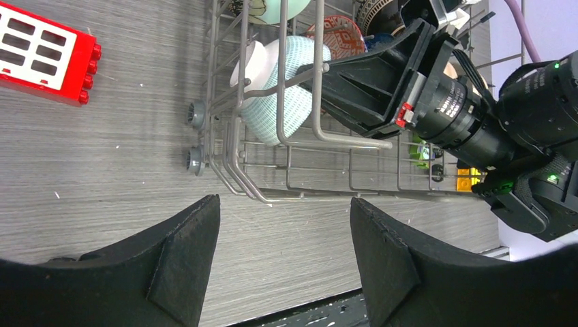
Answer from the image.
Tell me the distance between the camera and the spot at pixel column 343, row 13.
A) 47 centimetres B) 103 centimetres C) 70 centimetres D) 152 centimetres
A) 47 centimetres
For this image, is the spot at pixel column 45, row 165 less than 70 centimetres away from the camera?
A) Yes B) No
A) Yes
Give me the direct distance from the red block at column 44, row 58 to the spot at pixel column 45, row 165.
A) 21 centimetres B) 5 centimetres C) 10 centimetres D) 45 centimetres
C) 10 centimetres
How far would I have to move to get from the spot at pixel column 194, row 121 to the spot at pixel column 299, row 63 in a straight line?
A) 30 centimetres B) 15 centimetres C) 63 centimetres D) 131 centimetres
B) 15 centimetres
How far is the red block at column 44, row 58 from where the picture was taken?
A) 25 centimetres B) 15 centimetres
A) 25 centimetres
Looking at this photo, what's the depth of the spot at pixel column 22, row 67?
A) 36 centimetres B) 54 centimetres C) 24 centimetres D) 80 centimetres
C) 24 centimetres
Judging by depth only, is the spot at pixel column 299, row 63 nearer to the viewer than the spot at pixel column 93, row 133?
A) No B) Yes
B) Yes
